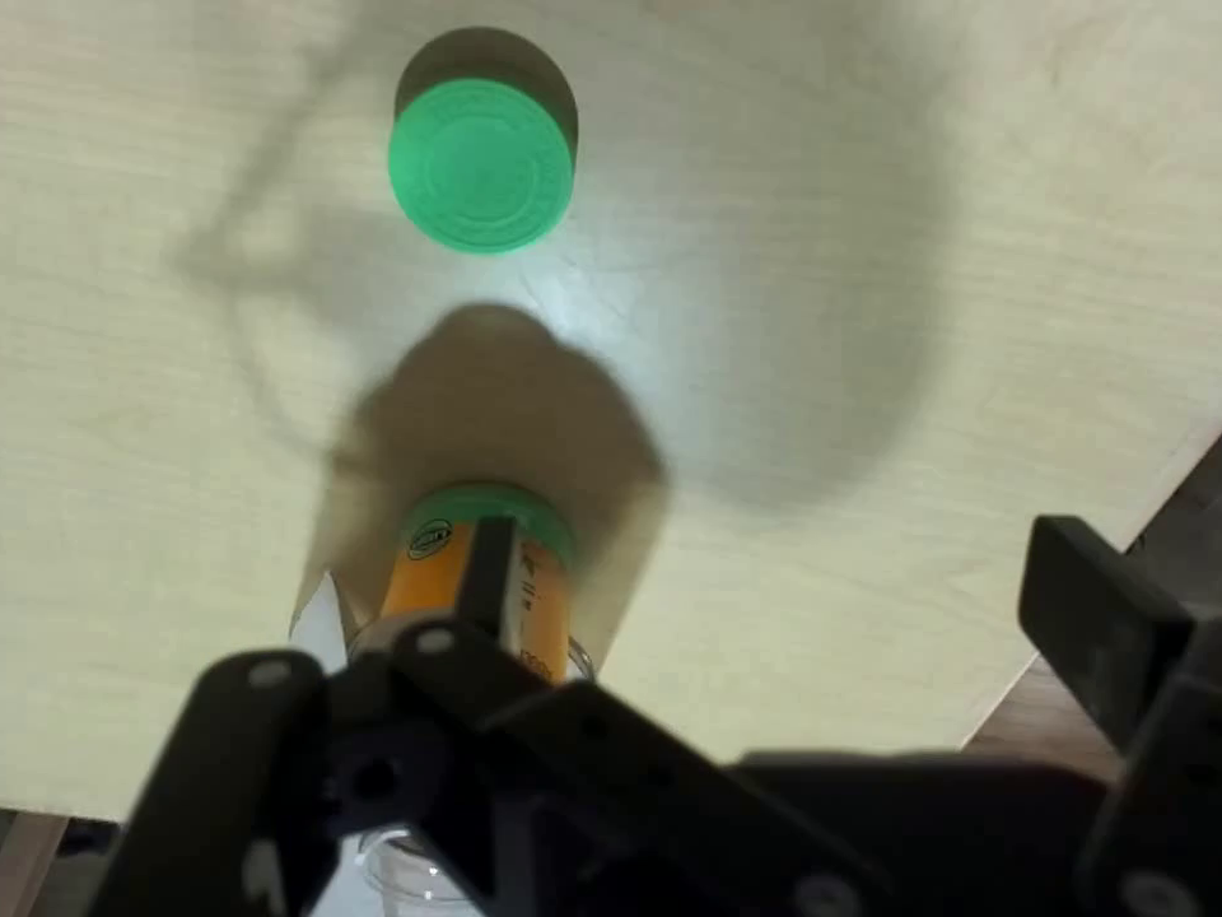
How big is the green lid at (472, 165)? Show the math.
True size ≈ 6.7 cm
Opposite edges: (388, 165), (572, 165)
Size in the image = 572 − 388 = 184 px
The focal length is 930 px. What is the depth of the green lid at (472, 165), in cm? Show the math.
Depth = focal length × true size / size in the image = 930 × 6.7 / 184 = 33.9 cm
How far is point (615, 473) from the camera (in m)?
0.46
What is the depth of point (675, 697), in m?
0.57
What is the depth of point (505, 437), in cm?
44.8
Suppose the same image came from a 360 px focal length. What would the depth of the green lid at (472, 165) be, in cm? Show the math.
Depth = focal length × true size / size in the image = 360 × 6.7 / 184 = 13.1 cm
